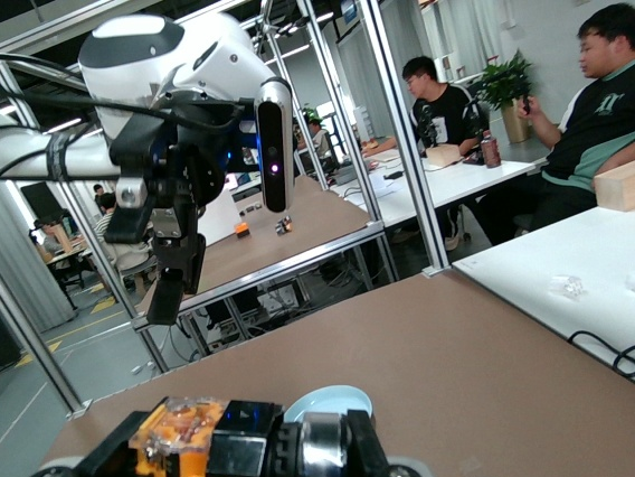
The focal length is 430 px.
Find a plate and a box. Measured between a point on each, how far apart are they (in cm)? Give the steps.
Plate: at (340, 398), depth: about 87.1 cm
Box: at (616, 184), depth: about 117.8 cm
Gap in the image plane: about 94.3 cm
Depth gap = 117.8 - 87.1 = 30.7 cm
Straight-line distance = sqrt(gap in the image plane^2 + depth gap^2) = sqrt(94.3^2 + 30.7^2) = 99.2 cm
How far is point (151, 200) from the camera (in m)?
0.315
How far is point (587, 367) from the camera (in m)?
0.725
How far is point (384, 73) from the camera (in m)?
1.066
